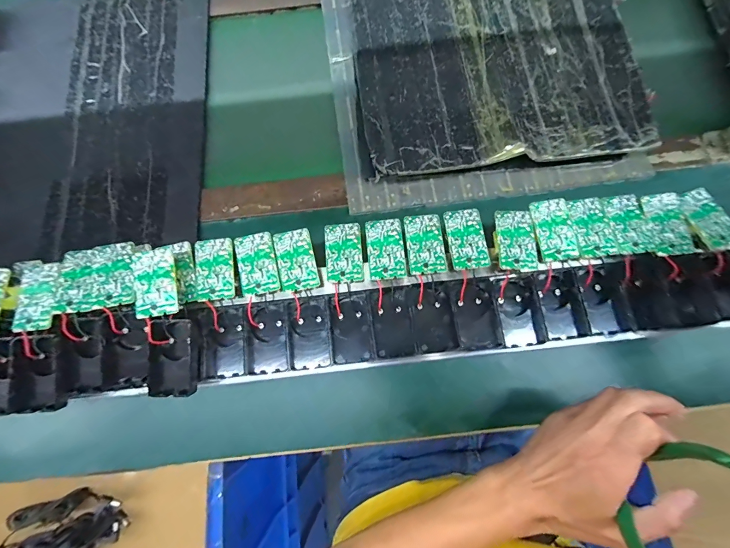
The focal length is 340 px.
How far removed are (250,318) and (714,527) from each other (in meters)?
0.665

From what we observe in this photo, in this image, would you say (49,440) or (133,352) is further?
(49,440)

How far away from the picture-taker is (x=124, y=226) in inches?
17.73

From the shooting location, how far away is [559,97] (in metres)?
0.440

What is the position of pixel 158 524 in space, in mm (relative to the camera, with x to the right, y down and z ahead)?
(-239, 289, 396)

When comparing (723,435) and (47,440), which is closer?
(47,440)

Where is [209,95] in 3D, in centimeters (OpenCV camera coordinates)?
(-22.7, -26.0, 50.1)

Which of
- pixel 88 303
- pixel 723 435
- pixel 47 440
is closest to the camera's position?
pixel 88 303

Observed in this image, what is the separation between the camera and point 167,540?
39.5 cm

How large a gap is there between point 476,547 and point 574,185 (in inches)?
16.75

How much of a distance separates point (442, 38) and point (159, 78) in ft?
1.367

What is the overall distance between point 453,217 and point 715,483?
534mm

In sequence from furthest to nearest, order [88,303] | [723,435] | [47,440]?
[723,435] → [47,440] → [88,303]

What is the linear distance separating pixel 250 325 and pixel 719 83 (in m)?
0.709

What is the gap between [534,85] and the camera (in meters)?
0.446

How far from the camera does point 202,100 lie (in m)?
0.496

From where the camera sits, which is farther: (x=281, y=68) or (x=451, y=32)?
(x=281, y=68)

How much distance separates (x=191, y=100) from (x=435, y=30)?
0.358 meters

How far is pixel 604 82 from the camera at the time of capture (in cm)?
44.2

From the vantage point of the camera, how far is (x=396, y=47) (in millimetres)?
465

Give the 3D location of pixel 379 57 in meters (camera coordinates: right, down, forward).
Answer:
(0.020, -0.292, 0.463)

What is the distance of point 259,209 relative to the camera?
463 millimetres

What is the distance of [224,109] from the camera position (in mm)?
499
